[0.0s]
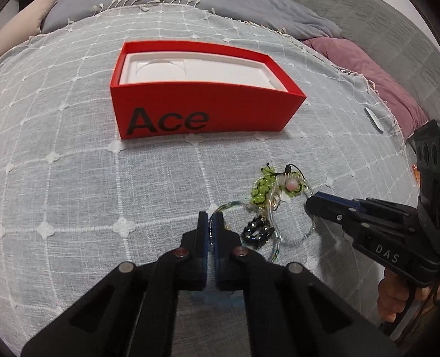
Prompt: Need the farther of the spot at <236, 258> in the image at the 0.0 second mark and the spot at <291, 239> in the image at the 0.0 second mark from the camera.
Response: The spot at <291, 239> in the image at the 0.0 second mark is the more distant one.

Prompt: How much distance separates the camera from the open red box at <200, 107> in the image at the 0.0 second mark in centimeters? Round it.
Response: Estimated at 13 cm.

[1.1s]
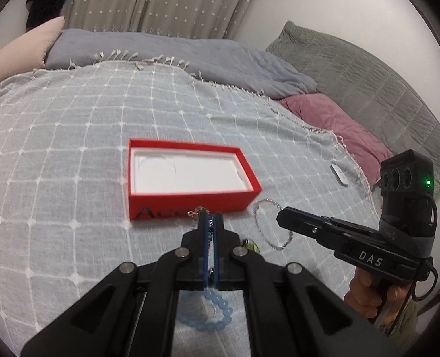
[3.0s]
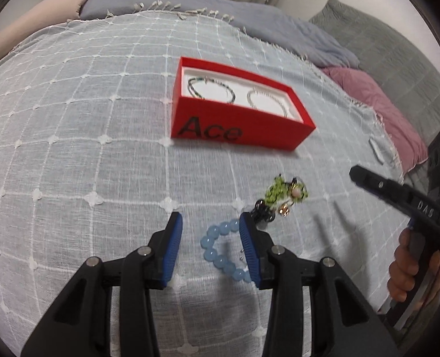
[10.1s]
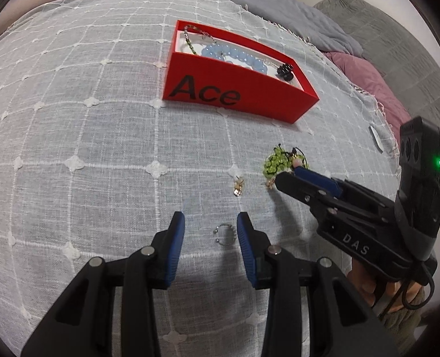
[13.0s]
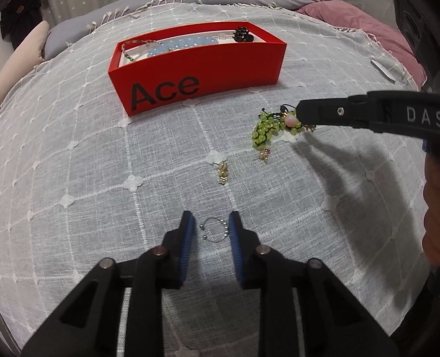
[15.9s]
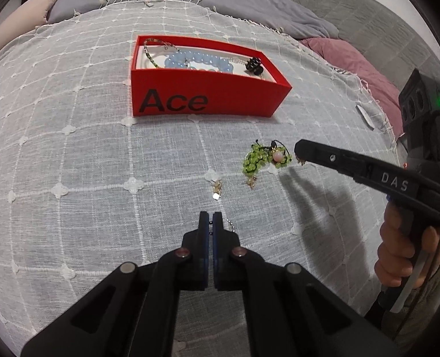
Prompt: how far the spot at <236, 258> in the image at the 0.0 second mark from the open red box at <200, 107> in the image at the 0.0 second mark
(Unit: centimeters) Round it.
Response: Roughly 11 cm in a straight line.

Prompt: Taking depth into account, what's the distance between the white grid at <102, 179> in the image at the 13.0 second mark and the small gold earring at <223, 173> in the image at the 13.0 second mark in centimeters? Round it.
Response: Roughly 10 cm in a straight line.

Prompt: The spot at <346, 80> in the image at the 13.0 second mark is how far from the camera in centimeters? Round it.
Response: About 21 cm from the camera.

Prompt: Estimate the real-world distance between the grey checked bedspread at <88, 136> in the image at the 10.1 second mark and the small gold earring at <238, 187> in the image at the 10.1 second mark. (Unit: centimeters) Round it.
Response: Close to 14 cm.

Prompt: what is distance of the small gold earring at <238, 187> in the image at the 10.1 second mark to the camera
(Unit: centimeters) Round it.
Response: Approximately 16 cm.

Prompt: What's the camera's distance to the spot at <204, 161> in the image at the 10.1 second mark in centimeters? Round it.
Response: I'd estimate 16 cm.

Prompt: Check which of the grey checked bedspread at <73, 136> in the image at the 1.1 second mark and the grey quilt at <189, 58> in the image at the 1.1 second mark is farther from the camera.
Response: The grey quilt is the farther one.

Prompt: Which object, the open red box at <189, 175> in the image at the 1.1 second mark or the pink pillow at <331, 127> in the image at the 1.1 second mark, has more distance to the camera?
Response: It's the pink pillow.

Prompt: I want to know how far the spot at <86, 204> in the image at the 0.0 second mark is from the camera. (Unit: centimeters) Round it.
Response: I'd say 11 cm.

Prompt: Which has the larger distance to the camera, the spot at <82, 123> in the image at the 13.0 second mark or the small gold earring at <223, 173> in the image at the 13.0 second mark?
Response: That's the spot at <82, 123> in the image at the 13.0 second mark.

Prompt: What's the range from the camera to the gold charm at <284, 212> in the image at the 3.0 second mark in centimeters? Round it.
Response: Around 19 cm.

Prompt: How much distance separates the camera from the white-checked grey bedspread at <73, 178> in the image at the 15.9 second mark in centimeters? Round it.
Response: It's 12 cm away.

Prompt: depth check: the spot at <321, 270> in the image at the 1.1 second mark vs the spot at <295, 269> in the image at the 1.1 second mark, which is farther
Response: I think the spot at <321, 270> in the image at the 1.1 second mark.

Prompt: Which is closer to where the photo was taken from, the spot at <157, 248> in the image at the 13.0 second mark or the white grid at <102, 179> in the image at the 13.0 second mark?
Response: Should be the spot at <157, 248> in the image at the 13.0 second mark.

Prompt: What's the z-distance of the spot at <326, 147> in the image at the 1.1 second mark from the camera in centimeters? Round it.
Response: Roughly 64 cm from the viewpoint.

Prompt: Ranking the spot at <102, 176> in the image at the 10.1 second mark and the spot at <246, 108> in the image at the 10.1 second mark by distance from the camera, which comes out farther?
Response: The spot at <246, 108> in the image at the 10.1 second mark is further.

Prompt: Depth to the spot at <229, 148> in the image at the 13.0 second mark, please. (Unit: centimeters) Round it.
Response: About 15 cm from the camera.

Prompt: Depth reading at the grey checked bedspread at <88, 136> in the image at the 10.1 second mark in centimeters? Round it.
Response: 12 cm from the camera.

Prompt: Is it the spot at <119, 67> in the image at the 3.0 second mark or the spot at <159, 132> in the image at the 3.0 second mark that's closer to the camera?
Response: The spot at <159, 132> in the image at the 3.0 second mark, I think.

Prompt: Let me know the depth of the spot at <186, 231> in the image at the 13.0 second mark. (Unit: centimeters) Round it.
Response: Looks like 9 cm.

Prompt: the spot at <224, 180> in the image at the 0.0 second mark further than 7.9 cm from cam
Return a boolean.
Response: True

